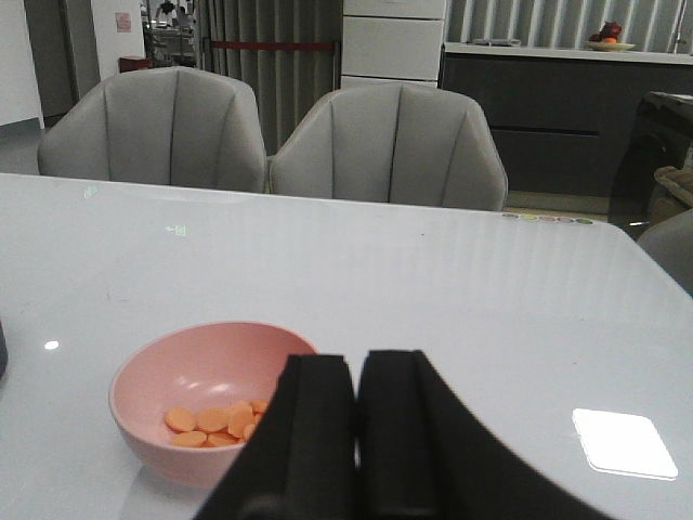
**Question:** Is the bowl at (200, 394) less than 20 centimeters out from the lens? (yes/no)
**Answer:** No

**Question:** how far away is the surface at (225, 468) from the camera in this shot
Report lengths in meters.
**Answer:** 0.29 meters

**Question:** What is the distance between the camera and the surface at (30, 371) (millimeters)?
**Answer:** 432 millimeters

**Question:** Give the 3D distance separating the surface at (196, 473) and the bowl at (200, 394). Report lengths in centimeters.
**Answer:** 11 centimeters

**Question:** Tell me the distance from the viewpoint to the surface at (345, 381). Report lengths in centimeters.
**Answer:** 10 centimeters

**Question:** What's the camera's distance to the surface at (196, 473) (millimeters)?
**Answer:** 293 millimeters

